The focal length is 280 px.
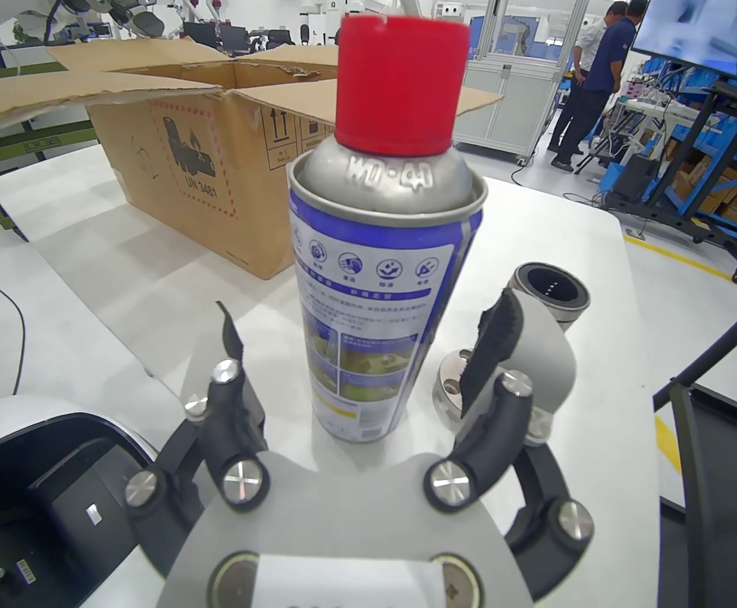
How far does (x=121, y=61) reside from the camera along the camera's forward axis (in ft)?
1.060

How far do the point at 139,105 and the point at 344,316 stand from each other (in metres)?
0.304

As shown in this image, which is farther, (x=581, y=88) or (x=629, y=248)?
(x=581, y=88)

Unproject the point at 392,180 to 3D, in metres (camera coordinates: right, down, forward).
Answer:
(0.007, -0.028, 0.066)

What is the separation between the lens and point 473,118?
3052 mm

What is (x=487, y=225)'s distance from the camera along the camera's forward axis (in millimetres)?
389

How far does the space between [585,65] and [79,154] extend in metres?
4.016

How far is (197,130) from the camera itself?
0.207 meters

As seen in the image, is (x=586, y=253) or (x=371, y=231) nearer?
(x=371, y=231)

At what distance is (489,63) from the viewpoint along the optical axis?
8.769 feet

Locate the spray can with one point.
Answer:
(379, 287)

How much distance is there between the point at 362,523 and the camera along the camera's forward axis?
0.172 ft

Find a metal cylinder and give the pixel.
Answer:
[549, 295]

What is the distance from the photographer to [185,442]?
7.7 centimetres

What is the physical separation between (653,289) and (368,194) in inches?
85.27

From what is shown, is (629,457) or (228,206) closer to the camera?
(629,457)

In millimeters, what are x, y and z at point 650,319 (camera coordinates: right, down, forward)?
(1433, 120, 1275)

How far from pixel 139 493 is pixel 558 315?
22.4cm

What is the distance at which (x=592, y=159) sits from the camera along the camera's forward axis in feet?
10.940
